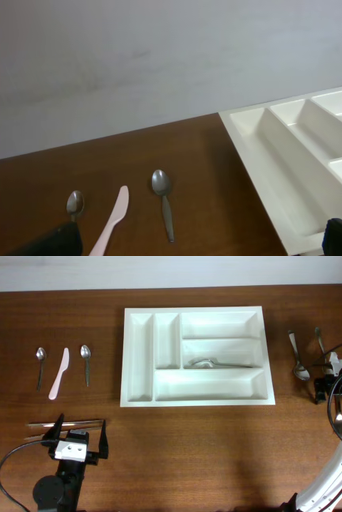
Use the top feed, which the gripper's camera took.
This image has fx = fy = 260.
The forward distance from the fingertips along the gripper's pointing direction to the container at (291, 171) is 0.265 m.
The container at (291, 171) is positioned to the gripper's right.
